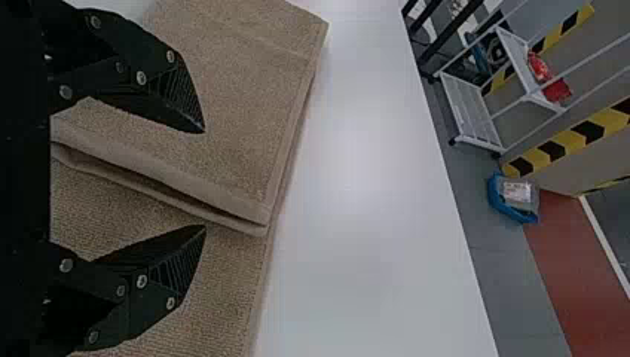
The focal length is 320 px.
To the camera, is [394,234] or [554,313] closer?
[394,234]

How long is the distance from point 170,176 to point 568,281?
2289mm

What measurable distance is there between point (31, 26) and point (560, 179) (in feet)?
8.576

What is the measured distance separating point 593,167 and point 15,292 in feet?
8.571

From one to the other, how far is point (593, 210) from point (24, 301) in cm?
320.3

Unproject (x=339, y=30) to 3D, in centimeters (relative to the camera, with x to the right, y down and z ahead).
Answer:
(2.9, -21.3, 46.7)

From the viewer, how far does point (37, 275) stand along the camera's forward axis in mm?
98

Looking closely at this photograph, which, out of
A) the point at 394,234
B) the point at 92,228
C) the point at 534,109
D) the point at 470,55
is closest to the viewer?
the point at 92,228

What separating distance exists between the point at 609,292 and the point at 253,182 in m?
2.606

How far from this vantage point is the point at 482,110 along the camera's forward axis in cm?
216.6

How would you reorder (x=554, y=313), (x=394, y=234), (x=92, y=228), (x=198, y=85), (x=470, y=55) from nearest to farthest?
(x=92, y=228)
(x=198, y=85)
(x=394, y=234)
(x=554, y=313)
(x=470, y=55)

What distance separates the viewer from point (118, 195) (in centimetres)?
22.1

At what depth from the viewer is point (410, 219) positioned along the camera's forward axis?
0.351 meters

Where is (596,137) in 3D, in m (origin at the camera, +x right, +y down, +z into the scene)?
(1.461, -0.209, 1.687)

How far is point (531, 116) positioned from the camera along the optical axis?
6.397 feet

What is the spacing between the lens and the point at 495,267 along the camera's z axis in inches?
63.04

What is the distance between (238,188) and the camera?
0.833 ft

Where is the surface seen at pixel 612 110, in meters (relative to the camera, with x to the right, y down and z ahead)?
(1.467, -0.332, 1.602)

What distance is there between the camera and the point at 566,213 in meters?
2.222

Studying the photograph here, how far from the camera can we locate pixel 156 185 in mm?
228

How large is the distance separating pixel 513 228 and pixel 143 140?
2.046 meters

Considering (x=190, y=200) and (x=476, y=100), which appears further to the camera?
(x=476, y=100)
